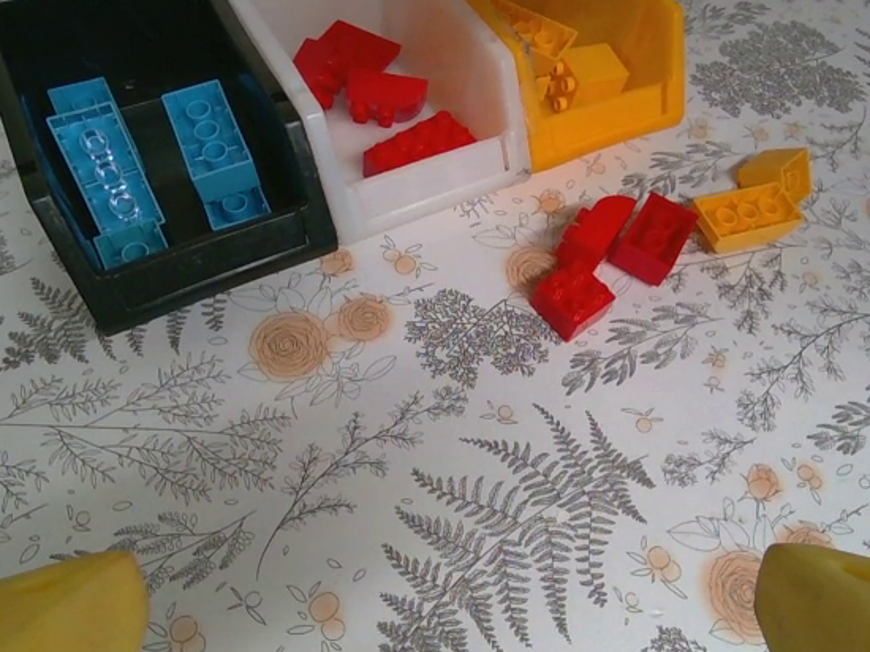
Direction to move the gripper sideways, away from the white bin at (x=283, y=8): right.
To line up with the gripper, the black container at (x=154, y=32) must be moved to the right in this image.
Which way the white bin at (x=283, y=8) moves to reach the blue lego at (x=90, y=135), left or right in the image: left.
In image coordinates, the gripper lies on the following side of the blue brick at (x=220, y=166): right.
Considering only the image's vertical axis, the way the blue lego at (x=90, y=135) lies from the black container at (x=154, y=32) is down.
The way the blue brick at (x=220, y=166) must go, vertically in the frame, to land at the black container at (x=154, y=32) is up.
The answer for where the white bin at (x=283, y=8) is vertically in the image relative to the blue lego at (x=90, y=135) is up.
